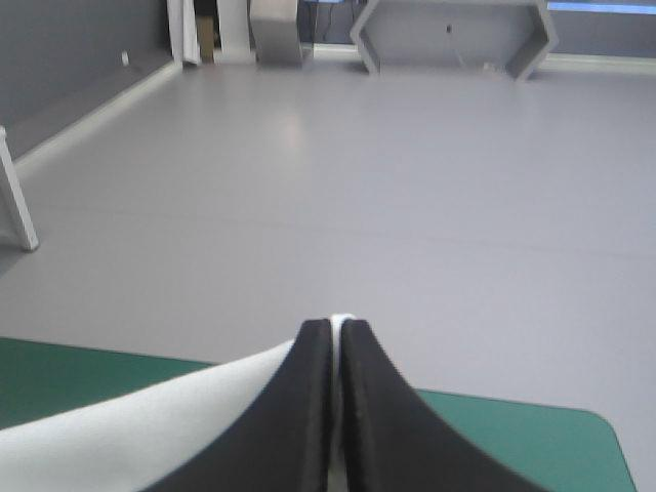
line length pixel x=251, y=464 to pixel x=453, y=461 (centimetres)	2.6
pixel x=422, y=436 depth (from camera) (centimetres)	7.3
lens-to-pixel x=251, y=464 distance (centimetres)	6.5
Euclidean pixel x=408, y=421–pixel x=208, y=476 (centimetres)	3.1
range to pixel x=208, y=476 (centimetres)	6.2
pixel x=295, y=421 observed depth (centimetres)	7.7
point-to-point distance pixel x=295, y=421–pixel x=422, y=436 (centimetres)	1.9
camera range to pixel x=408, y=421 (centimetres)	7.7
